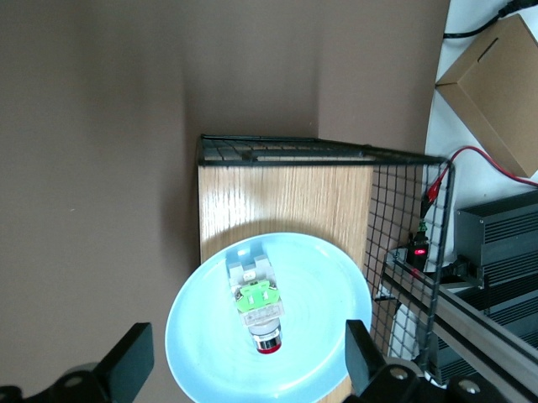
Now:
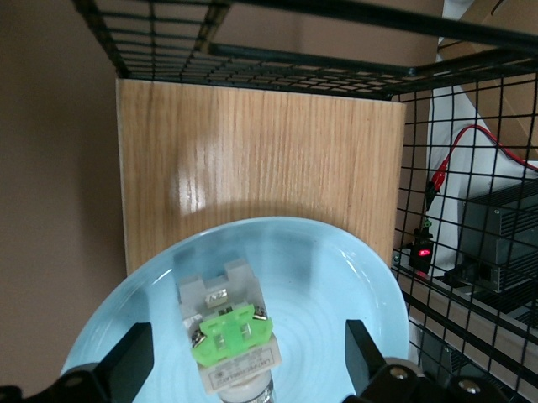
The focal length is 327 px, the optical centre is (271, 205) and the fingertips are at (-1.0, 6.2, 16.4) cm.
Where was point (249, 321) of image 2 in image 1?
[266, 289]
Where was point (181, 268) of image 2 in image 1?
[230, 259]
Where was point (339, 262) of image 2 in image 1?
[326, 259]
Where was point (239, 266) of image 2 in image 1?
[262, 259]
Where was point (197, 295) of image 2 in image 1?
[239, 274]
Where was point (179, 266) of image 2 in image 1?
[229, 258]
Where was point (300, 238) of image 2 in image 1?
[301, 244]
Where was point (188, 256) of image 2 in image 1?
[234, 253]
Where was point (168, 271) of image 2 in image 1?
[223, 260]
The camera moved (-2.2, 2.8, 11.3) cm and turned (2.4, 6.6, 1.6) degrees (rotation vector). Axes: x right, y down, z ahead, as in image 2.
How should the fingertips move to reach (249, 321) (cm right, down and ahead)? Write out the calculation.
Match in image 1: (266, 289)
Lens distortion: small
Without the rotation = (266, 289) rotated by (-2.4, -6.6, -1.6) degrees = (230, 305)
Parallax in x = 230 - 249 = -19 px
Pixels from centre = 230 - 271 = -41 px
Depth = (focal length * move right - pixels from centre * move ahead) / parallax = (327 * (-2.2) - (-41) * 11.3) / (-19) = (-719.4 - (-463.3)) / (-19) = -256.1 / (-19) = 13.5 cm
Right of the camera = (x - centre x) * depth / focal length = (249 - 271) * 13.5 / 327 = -0.9 cm
Down from the camera = (y - centre y) * depth / focal length = (321 - 205) * 13.5 / 327 = 4.8 cm
Offset = (right, down, depth) - fingertips = (-0.9, 4.8, 13.5) - (-1.0, 6.2, 16.4) = (0.1, -1.4, -2.9) cm
Between the fingers? maybe
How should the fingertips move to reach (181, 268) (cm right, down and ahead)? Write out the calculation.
Match in image 1: (230, 259)
Lens distortion: small
Without the rotation = (230, 259) rotated by (-2.4, -6.6, -1.6) degrees = (192, 276)
Parallax in x = 192 - 181 = 11 px
Pixels from centre = 192 - 271 = -79 px
Depth = (focal length * move right - pixels from centre * move ahead) / parallax = (327 * (-2.2) - (-79) * 11.3) / 11 = (-719.4 - (-892.7)) / 11 = 173.3 / 11 = 15.8 cm
Right of the camera = (x - centre x) * depth / focal length = (181 - 271) * 15.8 / 327 = -4.3 cm
Down from the camera = (y - centre y) * depth / focal length = (268 - 205) * 15.8 / 327 = 3.0 cm
Offset = (right, down, depth) - fingertips = (-4.3, 3.0, 15.8) - (-1.0, 6.2, 16.4) = (-3.3, -3.2, -0.6) cm
Between the fingers? no
